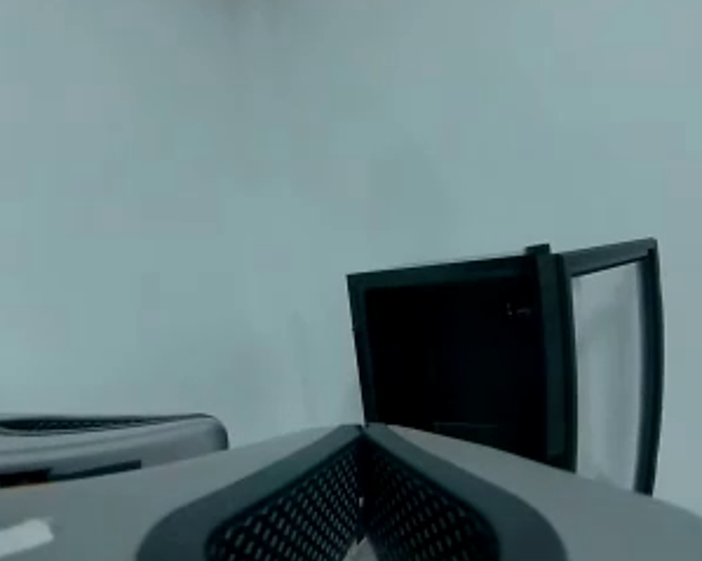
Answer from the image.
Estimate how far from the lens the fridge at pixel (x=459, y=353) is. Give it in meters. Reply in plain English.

The fridge at pixel (x=459, y=353) is at a depth of 0.886 m.

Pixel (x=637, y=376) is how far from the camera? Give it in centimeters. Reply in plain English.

The distance from the camera to pixel (x=637, y=376) is 63.5 cm.

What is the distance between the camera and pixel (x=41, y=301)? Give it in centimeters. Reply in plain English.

Pixel (x=41, y=301) lies at roughly 72.5 cm from the camera.

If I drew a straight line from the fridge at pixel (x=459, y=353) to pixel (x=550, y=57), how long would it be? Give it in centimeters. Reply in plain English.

A string stretched from the fridge at pixel (x=459, y=353) to pixel (x=550, y=57) would measure 83.4 cm.

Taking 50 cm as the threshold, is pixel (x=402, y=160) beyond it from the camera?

yes

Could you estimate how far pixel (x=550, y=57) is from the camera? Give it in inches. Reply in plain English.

The depth of pixel (x=550, y=57) is 30.2 in.

